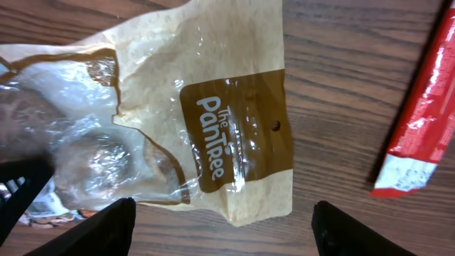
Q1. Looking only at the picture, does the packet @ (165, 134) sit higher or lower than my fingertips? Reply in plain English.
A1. In the picture, the packet @ (165, 134) appears higher than the fingertips.

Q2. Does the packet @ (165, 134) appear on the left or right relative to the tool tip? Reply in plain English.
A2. The packet @ (165, 134)? left.

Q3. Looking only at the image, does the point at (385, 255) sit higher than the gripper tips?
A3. No.

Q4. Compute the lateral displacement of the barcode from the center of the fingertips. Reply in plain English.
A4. 13.8 cm to the left, approximately.

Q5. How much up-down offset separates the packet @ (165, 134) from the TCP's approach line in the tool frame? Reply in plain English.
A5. Nudge it 0.7 cm up.

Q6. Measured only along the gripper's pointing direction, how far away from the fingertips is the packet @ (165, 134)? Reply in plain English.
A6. About 5.8 cm along the axis.

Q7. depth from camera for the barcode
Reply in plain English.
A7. Looks like 16.8 cm.

